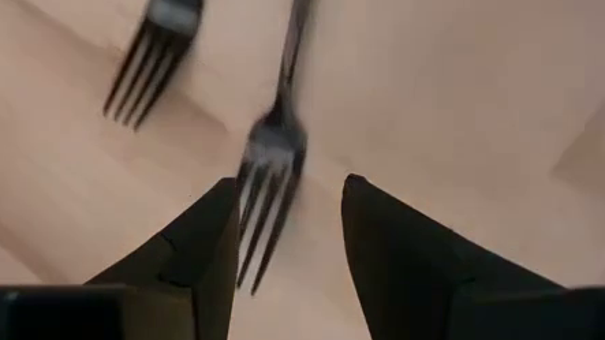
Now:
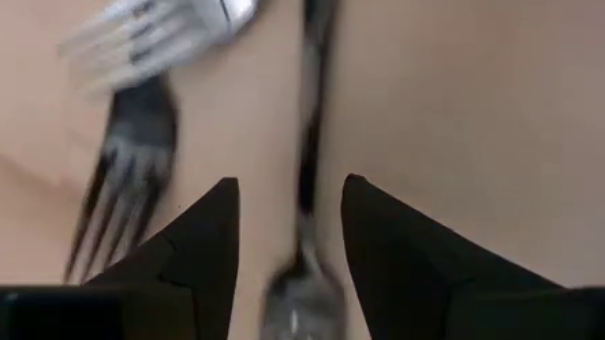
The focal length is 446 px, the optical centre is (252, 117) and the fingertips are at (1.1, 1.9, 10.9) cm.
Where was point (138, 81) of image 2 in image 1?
out of view
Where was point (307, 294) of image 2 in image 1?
[277, 135]
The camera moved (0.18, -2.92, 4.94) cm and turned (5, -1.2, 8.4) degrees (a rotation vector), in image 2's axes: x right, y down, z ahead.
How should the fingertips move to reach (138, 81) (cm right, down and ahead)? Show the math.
Match in image 1: out of view, so can't triangulate
Depth by eye ≈ 13.7 cm
Right of the camera = (x − centre x) × depth / focal length = (138 − 252) × 13.7 / 446 = -3.5 cm
Down from the camera = (y − centre y) × depth / focal length = (81 − 117) × 13.7 / 446 = -1.1 cm
Offset = (right, down, depth) − fingertips = (-3.5, -1.1, 13.7) − (1.1, 1.9, 10.9) = (-4.6, -3.0, 2.8) cm
If I closed now, would that point be between the fingertips? no
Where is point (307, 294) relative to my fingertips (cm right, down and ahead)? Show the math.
Match in image 1: (277, 135)
Lens distortion: small
Corrected for the turn = (277, 135) rotated by (-5, 1.2, -8.4) degrees = (292, 170)
Parallax in y = 170 − 294 = -124 px
Pixels from centre = 170 − 117 = 53 px
Depth = (focal length × move down − pixels from centre × move ahead) / parallax = (446 × (-2.92) − 53 × 4.94) / (-124) = (-1302.32 − 261.82) / (-124) = -1564.14 / (-124) = 12.6 cm
Right of the camera = (x − centre x) × depth / focal length = (307 − 252) × 12.6 / 446 = 1.6 cm
Down from the camera = (y − centre y) × depth / focal length = (294 − 117) × 12.6 / 446 = 5.0 cm
Offset = (right, down, depth) − fingertips = (1.6, 5.0, 12.6) − (1.1, 1.9, 10.9) = (0.5, 3.1, 1.7) cm
If I closed now, would that point be between the fingertips? no
